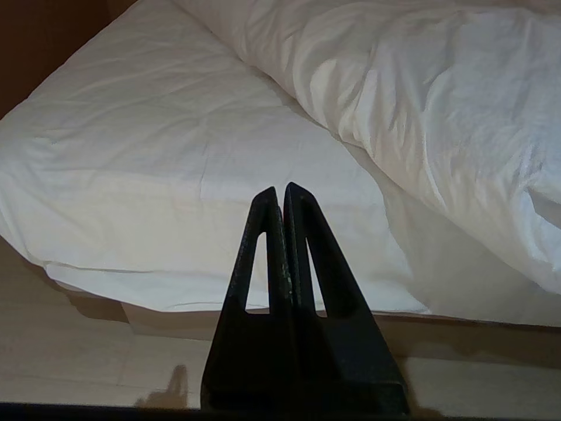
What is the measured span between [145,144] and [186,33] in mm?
447

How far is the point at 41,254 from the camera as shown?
647 mm

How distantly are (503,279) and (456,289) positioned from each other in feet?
0.211

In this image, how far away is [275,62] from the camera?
2.134 feet

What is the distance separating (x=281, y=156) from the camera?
558 mm

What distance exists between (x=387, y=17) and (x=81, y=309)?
3.087 ft

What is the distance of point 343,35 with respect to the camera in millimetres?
604

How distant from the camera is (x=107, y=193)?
0.556m

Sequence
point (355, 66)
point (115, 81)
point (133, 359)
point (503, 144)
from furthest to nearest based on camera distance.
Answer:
point (133, 359), point (115, 81), point (355, 66), point (503, 144)

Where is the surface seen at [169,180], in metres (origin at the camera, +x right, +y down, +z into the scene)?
(-0.161, -0.043, 0.542)

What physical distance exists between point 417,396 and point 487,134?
2.138ft

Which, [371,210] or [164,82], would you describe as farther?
[164,82]

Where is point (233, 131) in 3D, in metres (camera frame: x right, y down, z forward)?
(-0.074, -0.123, 0.592)

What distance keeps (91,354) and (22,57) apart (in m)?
1.404

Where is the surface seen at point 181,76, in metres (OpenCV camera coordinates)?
(-0.189, -0.255, 0.716)

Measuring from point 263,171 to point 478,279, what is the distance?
1.162 ft

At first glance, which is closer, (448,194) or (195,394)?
(448,194)

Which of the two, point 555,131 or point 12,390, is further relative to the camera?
point 12,390

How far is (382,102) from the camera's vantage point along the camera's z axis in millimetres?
494

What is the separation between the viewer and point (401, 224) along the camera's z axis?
550 mm

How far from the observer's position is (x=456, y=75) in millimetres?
464

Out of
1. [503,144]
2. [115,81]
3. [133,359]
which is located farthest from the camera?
[133,359]

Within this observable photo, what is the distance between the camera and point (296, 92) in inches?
23.59
